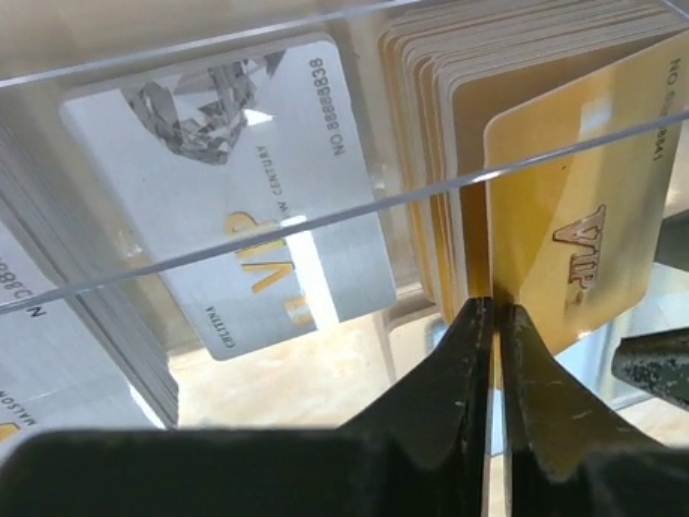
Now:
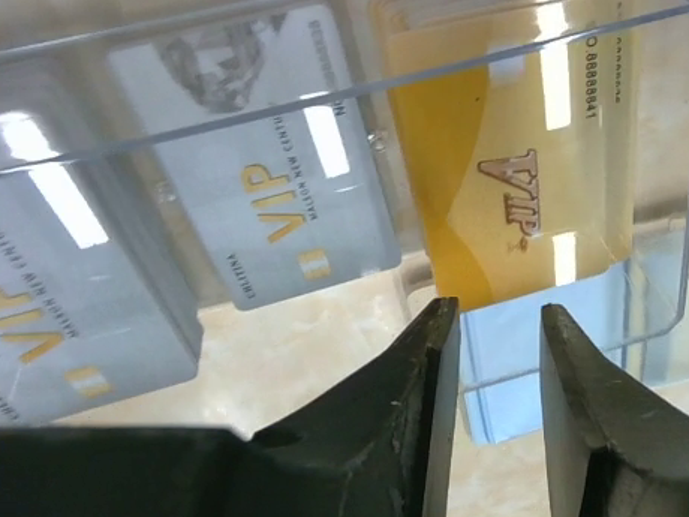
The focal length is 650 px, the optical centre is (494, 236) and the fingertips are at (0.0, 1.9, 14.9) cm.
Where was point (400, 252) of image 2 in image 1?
[394, 288]
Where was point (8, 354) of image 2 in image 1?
out of view
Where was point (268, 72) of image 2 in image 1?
[260, 117]
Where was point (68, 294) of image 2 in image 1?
[23, 384]
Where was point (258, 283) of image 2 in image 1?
[239, 333]
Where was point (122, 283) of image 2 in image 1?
[89, 366]
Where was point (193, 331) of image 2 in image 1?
[167, 395]
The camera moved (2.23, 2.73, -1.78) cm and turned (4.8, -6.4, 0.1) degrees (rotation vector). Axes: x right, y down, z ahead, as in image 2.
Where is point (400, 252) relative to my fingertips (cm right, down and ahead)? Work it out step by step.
Same point in image 1: (394, 288)
Lens distortion: small
With the camera's turn undone = (394, 288) rotated by (-4.8, 6.4, -0.1) degrees = (467, 343)
Disparity in y = 343 − 252 = 91 px
Pixels from centre = 343 − 236 = 107 px
Depth = (focal length × move down − pixels from centre × move ahead) ÷ disparity = (650 × 2.73 − 107 × (-1.78)) ÷ 91 = (1774.5 − (-190.46)) ÷ 91 = 1964.96 ÷ 91 = 21.6 cm
Right of the camera = (x − centre x) × depth ÷ focal length = (400 − 494) × 21.6 ÷ 650 = -3.1 cm
Down from the camera = (y − centre y) × depth ÷ focal length = (252 − 236) × 21.6 ÷ 650 = 0.5 cm
From the fingertips = (right, down, depth) − fingertips = (-3.1, 0.5, 21.6) − (0.0, 1.9, 14.9) = (-3.1, -1.4, 6.7) cm
Would the fingertips close on that exact spot? no
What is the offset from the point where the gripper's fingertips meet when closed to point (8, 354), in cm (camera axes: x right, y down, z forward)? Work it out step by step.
Same point in image 1: out of view, so can't triangulate
Estimated depth ≈ 16.1 cm
Right of the camera ≈ -12.2 cm
Down from the camera ≈ 3.0 cm
From the fingertips = (right, down, depth) − fingertips = (-12.2, 3.0, 16.1) − (0.0, 1.9, 14.9) = (-12.2, 1.1, 1.2) cm
Would the fingertips close on that exact spot? no
